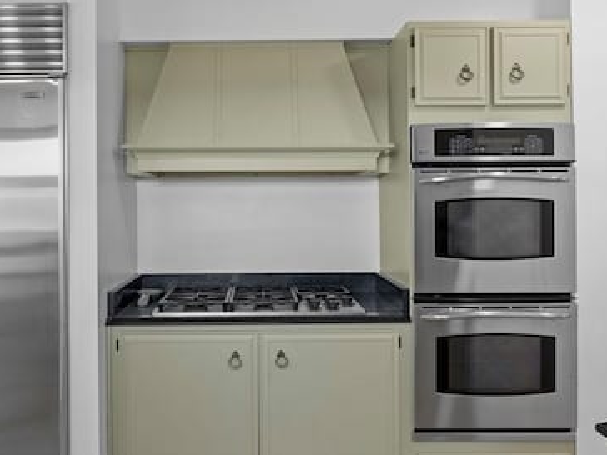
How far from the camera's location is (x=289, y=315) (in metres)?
3.11

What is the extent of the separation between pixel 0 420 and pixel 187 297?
104cm

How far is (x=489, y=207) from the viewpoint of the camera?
10.1 feet

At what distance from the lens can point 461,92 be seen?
10.1ft

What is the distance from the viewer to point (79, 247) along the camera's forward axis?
2871mm

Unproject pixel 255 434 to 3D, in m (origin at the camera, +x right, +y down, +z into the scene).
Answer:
(-0.21, 0.90, 3.10)

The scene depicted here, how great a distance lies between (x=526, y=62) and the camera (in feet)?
10.1

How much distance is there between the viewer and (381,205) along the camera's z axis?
3.78 meters

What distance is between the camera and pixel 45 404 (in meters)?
2.86

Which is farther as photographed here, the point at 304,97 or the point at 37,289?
the point at 304,97

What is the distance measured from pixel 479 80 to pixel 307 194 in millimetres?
1135

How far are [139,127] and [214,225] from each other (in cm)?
67

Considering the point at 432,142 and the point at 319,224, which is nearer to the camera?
the point at 432,142

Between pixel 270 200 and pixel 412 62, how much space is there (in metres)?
1.12

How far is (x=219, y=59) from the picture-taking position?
3.49 metres

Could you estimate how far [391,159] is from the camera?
348 cm

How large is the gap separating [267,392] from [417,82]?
1.50 meters

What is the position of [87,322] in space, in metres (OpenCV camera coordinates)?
(-0.90, 0.40, 2.89)

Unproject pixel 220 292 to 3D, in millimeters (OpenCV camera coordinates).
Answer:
(-433, 339, 3668)

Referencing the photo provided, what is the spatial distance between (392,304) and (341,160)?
2.38 ft
